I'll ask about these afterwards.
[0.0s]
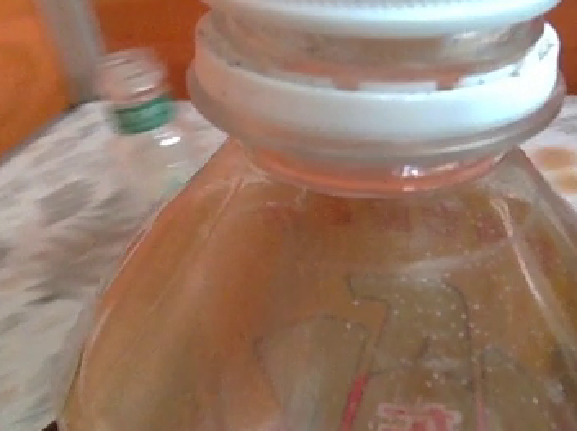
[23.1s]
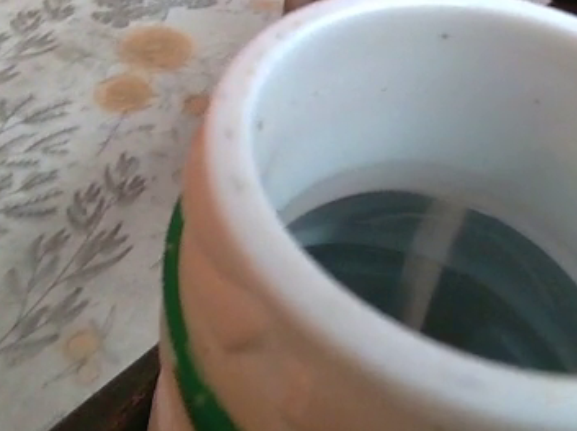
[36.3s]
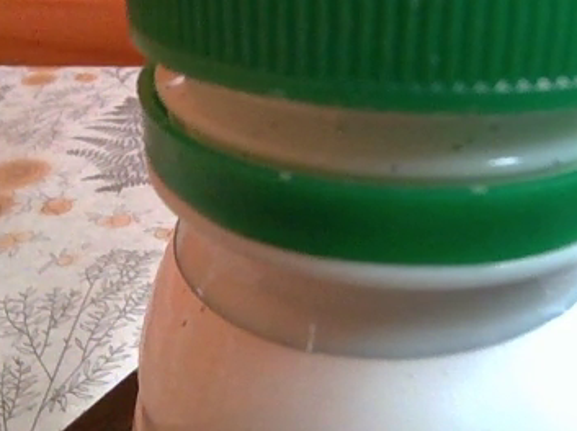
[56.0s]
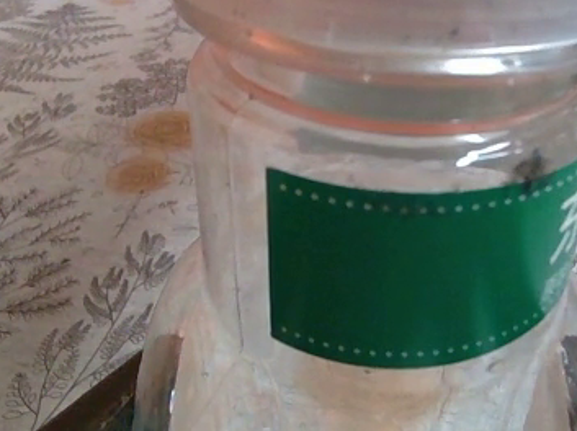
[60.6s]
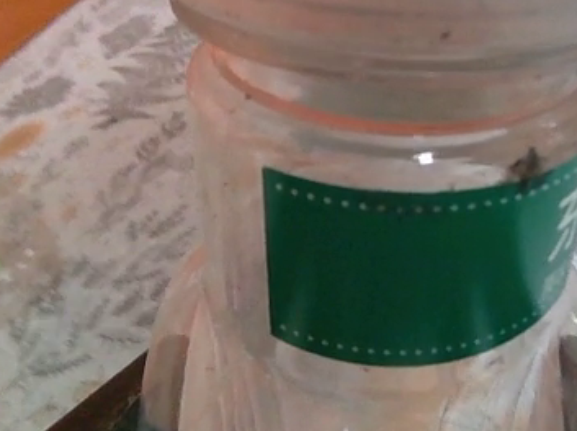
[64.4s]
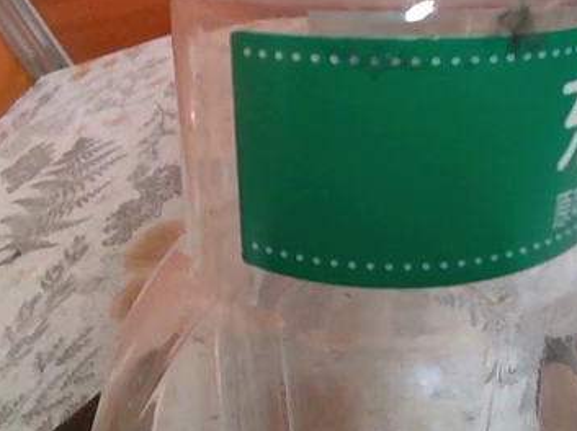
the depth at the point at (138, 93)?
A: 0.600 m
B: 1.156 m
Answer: A
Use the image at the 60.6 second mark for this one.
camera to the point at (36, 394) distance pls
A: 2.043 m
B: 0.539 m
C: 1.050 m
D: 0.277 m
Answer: D
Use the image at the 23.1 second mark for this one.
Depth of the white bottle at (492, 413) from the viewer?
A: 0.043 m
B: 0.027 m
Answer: A
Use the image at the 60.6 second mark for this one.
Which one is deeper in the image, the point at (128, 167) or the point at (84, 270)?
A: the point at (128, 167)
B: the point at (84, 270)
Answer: A
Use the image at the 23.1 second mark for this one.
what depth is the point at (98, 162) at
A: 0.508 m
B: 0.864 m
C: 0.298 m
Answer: C
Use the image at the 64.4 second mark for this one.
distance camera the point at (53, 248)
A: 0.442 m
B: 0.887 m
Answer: A
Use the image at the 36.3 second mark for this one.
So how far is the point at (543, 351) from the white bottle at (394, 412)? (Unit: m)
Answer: 0.015 m.
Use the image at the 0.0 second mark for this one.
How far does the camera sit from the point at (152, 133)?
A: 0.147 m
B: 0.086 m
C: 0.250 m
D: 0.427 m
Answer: D
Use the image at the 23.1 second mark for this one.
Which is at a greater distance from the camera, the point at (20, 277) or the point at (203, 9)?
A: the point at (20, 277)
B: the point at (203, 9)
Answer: B
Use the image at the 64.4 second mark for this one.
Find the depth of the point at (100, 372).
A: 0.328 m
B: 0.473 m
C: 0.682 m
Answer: A
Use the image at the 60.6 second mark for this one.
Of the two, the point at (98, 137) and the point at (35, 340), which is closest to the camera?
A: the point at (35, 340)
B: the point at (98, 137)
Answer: A
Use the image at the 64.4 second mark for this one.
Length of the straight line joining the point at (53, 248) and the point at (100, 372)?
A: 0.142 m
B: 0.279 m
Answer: A
